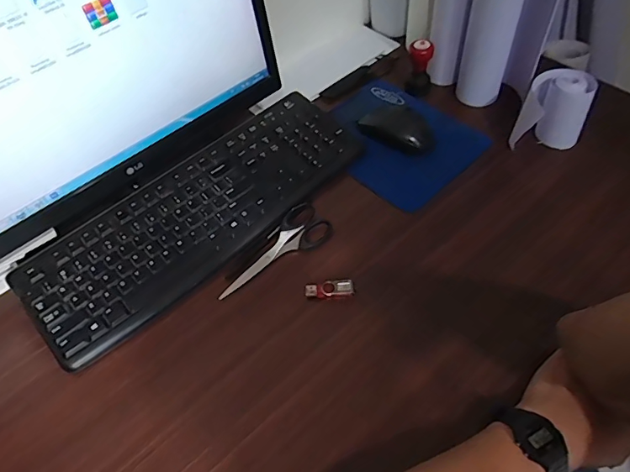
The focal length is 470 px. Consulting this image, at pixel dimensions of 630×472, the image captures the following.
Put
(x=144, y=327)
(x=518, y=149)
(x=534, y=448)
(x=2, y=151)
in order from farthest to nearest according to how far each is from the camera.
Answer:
(x=518, y=149) > (x=144, y=327) > (x=2, y=151) > (x=534, y=448)

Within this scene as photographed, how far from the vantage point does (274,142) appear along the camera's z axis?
63.4 centimetres

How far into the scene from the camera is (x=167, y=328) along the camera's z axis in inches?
19.93

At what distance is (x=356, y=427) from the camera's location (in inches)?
17.54

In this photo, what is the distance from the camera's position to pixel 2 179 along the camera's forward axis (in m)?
0.459

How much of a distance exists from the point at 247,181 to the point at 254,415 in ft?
0.937

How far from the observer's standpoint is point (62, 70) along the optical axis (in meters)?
0.440

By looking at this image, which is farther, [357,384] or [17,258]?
[17,258]

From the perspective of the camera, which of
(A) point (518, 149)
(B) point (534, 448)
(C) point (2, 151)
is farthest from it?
(A) point (518, 149)

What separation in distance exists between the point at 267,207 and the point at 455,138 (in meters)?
0.283

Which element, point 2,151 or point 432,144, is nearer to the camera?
point 2,151

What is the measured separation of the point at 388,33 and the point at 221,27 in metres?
0.387

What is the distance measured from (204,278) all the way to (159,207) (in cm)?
11.3

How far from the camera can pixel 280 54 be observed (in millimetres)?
973

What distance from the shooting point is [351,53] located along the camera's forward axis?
89.9 centimetres

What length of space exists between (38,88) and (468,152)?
1.657ft

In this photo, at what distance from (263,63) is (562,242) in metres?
0.426

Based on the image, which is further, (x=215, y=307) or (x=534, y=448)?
(x=215, y=307)

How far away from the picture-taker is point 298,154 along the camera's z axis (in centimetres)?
62.7

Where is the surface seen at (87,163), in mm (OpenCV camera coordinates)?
(-245, -78, 503)

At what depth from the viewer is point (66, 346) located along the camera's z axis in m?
0.490

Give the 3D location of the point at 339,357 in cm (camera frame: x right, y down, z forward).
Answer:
(2.5, 12.3, 47.3)

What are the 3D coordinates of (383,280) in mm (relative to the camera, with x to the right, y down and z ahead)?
(77, 50, 529)
